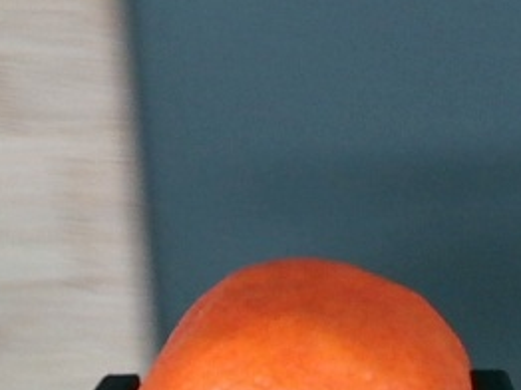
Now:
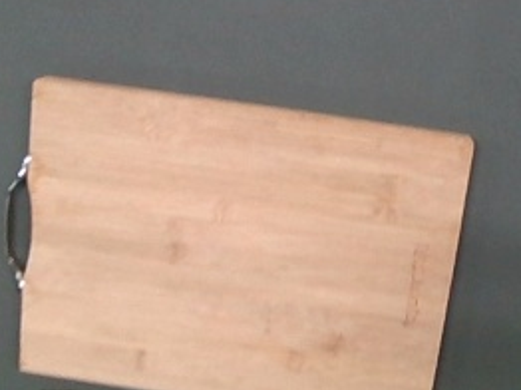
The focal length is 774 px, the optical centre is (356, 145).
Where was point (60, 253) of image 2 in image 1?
out of view
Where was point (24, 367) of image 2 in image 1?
out of view
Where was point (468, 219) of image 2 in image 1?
[142, 105]
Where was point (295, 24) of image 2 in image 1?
out of view
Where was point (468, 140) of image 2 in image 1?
out of view
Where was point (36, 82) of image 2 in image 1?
out of view
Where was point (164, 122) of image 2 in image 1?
out of view
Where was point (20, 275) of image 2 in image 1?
out of view
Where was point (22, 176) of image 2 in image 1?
out of view
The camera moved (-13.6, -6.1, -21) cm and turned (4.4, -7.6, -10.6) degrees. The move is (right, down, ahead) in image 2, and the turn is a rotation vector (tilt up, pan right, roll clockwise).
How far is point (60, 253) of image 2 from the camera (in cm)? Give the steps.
Same point in image 1: out of view, so can't triangulate
Estimated depth ~ 59.7 cm
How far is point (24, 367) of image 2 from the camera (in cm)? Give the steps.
Same point in image 1: out of view, so can't triangulate
Estimated depth ~ 61.8 cm
